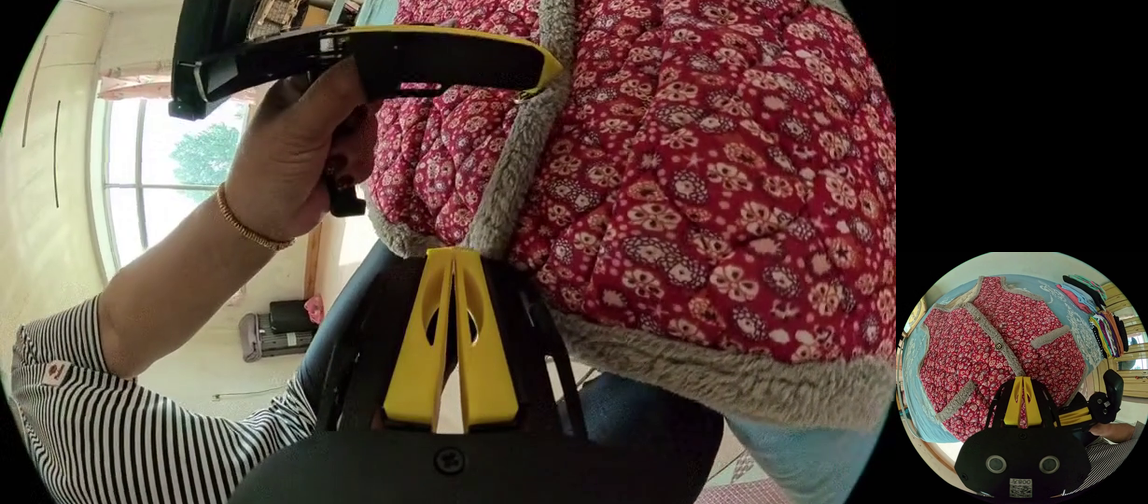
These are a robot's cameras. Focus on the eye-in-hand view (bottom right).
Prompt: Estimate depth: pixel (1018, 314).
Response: From the lens, pixel (1018, 314) is about 0.201 m away.

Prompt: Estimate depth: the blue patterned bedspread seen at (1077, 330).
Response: From the lens, the blue patterned bedspread seen at (1077, 330) is about 0.311 m away.

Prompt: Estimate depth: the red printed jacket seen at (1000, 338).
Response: From the lens, the red printed jacket seen at (1000, 338) is about 0.185 m away.

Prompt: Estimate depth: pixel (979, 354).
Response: From the lens, pixel (979, 354) is about 0.173 m away.

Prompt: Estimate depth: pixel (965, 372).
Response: From the lens, pixel (965, 372) is about 0.166 m away.

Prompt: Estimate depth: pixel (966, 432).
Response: From the lens, pixel (966, 432) is about 0.150 m away.

